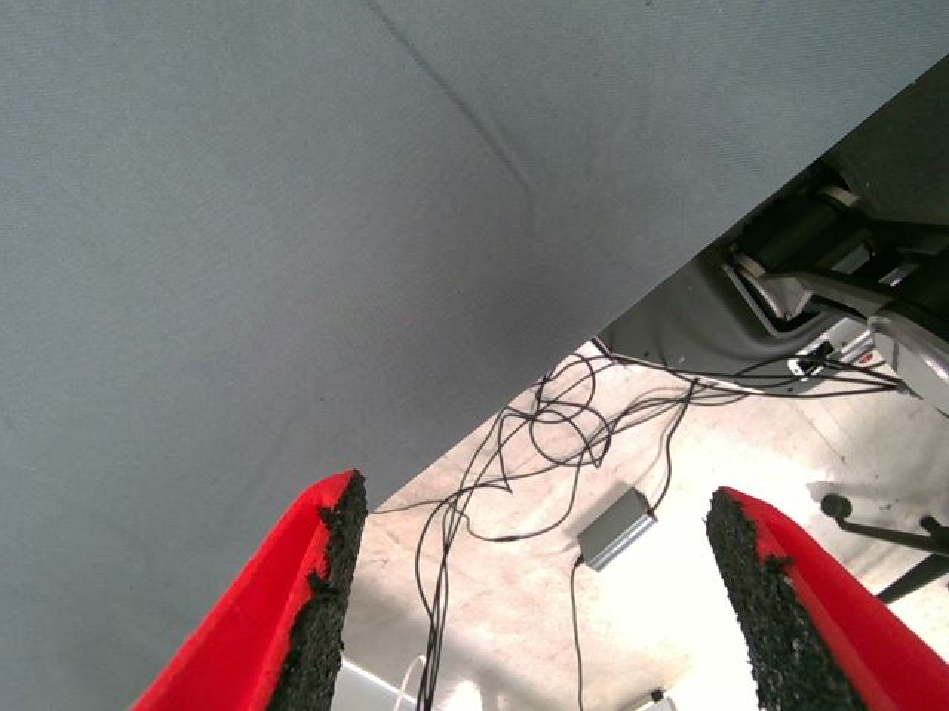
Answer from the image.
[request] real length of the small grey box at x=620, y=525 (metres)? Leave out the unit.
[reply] 0.22
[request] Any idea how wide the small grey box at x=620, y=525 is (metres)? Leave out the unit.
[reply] 0.09
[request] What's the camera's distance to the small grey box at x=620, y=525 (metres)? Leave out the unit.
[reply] 1.43
